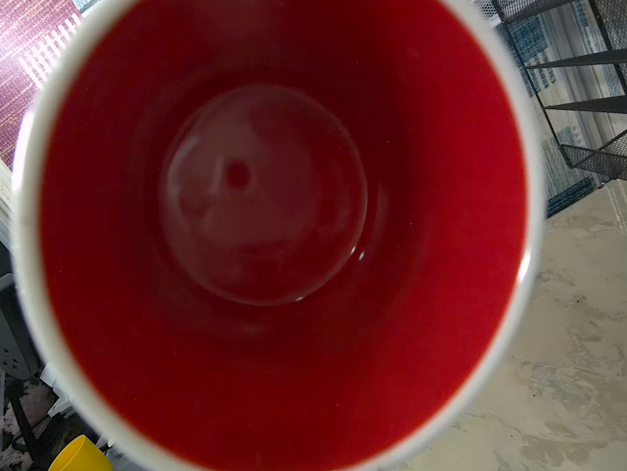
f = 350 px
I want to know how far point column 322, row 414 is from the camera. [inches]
That's 2.9 inches.

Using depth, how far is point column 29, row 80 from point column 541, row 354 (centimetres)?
About 88.1 centimetres, straight-line.

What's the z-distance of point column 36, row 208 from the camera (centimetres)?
I'd estimate 5.3 centimetres.

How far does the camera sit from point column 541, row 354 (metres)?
That's 0.460 metres.

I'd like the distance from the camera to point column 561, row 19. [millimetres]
About 585 millimetres from the camera.

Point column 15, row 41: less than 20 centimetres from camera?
No.

